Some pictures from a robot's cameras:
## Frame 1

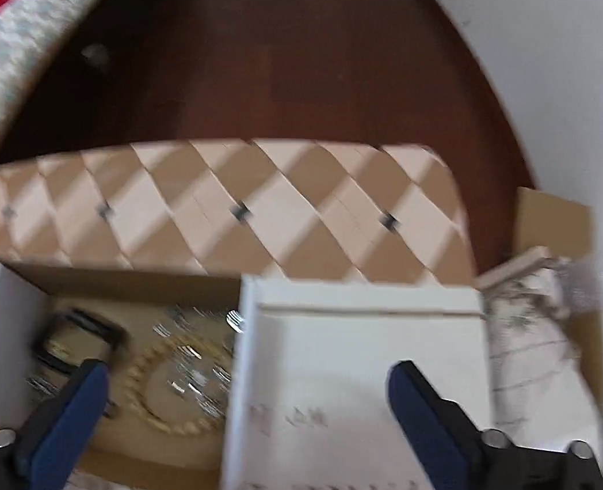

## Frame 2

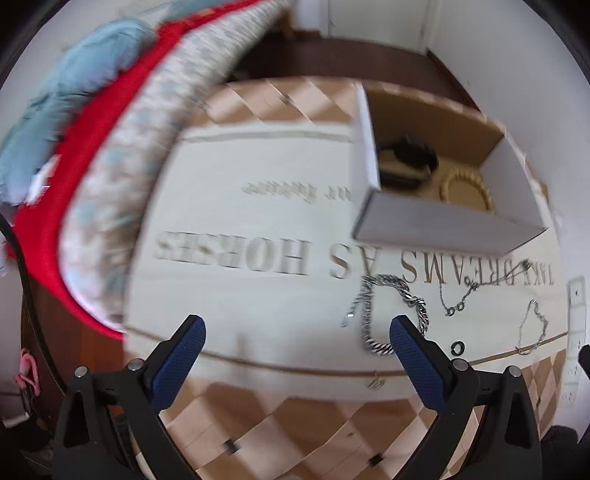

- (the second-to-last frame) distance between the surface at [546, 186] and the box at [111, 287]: 0.979 metres
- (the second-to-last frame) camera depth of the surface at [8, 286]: 0.181 metres
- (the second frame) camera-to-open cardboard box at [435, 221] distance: 0.132 metres
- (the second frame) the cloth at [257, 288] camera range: 0.172 metres
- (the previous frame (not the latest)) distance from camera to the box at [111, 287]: 0.208 metres
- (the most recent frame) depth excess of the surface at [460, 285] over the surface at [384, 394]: 0.023 metres
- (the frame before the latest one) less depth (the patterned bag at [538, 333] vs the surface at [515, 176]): the patterned bag at [538, 333]
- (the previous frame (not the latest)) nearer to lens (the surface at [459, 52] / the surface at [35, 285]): the surface at [35, 285]
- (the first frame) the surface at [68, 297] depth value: 0.226 metres
